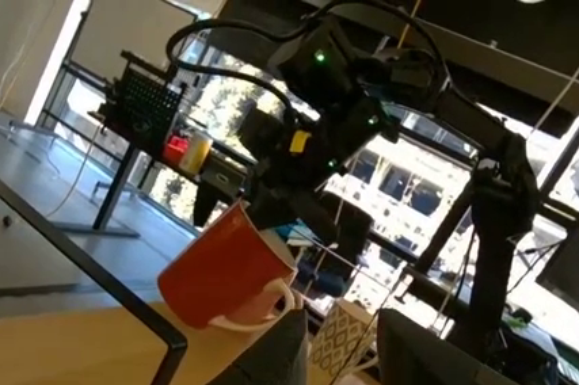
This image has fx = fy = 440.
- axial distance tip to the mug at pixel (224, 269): 30.4 centimetres
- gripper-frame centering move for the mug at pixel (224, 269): 8.5 centimetres left, 11.2 centimetres down
